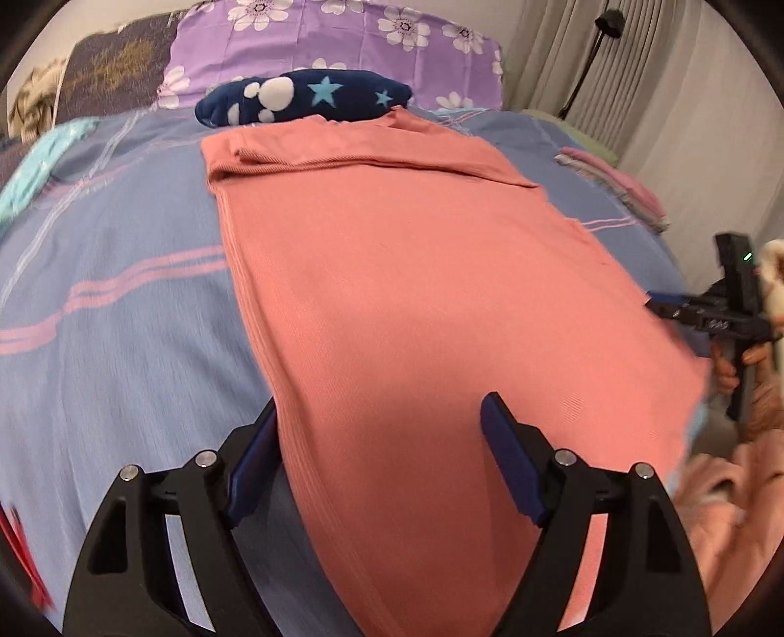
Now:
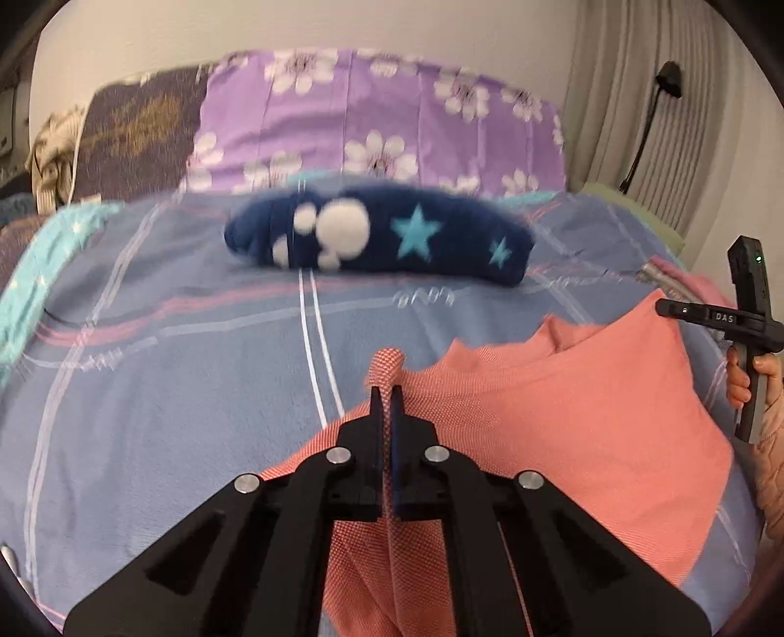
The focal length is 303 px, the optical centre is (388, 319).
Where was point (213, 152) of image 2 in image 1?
[181, 80]
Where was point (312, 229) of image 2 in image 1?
[256, 94]
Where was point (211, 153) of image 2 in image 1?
[179, 81]
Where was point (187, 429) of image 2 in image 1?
[160, 173]
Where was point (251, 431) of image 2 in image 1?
[200, 163]
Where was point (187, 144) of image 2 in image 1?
[158, 76]
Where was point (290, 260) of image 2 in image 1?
[240, 118]
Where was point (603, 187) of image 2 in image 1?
[541, 112]
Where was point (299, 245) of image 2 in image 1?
[247, 106]
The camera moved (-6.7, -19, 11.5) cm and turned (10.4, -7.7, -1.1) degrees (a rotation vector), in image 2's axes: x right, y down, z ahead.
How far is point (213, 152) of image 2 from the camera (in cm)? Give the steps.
In image 1: (181, 80)
Lens distortion: too large to triangulate
Depth ≈ 67.6 cm
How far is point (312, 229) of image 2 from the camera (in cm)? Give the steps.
In image 1: (256, 94)
Lens distortion: too large to triangulate
Depth ≈ 31.5 cm
